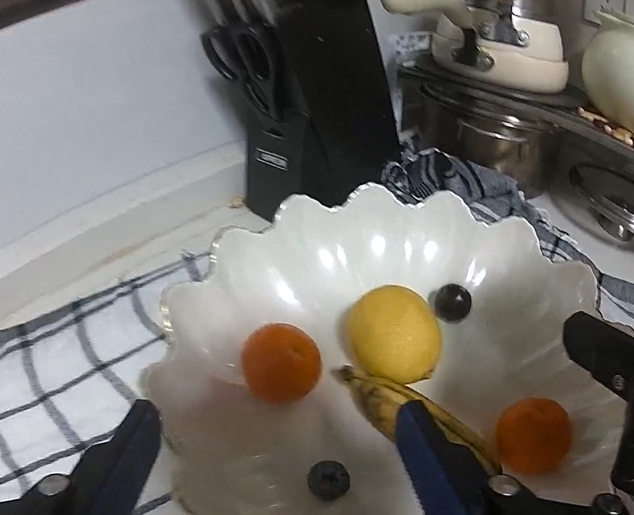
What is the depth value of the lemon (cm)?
about 21.8 centimetres
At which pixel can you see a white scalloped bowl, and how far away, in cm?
(x=414, y=245), 30.8 centimetres
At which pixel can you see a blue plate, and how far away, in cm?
not in the image
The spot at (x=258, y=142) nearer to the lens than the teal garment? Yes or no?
not visible
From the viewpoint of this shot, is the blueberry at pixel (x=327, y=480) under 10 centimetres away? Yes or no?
no
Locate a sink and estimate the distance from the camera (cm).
no sink in this image
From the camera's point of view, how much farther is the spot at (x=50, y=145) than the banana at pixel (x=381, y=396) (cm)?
about 8.0 centimetres
